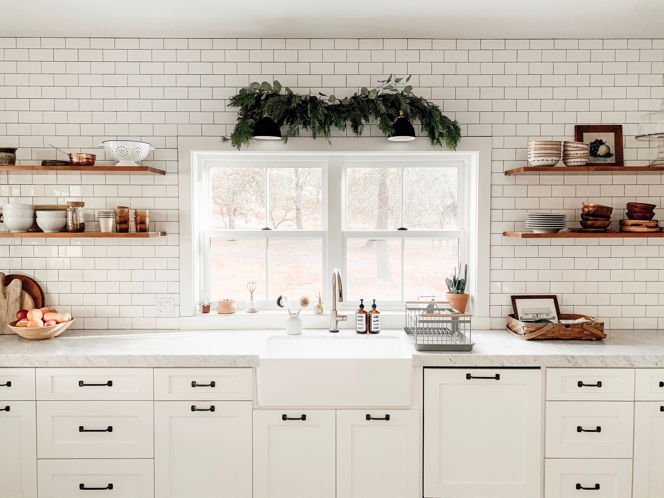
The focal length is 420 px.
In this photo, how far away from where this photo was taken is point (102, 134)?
8.87 ft

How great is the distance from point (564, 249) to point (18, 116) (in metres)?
3.61

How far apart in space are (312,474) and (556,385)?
1370 millimetres

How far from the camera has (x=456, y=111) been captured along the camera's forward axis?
2707mm

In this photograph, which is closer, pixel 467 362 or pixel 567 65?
pixel 467 362

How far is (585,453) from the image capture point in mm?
2242

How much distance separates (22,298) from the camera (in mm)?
2707

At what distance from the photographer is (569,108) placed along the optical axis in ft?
8.86

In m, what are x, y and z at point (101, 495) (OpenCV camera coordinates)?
(-1.23, 1.31, 2.26)

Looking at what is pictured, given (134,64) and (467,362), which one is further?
(134,64)

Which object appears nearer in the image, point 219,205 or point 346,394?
point 346,394

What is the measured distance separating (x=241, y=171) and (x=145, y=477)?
192 centimetres

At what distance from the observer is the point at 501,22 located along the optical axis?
2.47 metres

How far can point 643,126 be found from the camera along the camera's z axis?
267cm

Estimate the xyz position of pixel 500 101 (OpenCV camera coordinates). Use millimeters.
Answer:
(1078, -941, 2705)

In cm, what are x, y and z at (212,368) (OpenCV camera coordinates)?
(-63, 63, 224)

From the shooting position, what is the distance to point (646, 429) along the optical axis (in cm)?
223

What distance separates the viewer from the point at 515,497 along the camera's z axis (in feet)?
7.39

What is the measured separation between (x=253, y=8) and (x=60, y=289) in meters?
2.12

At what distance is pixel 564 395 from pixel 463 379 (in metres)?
0.53

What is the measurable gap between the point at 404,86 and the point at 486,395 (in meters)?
1.90
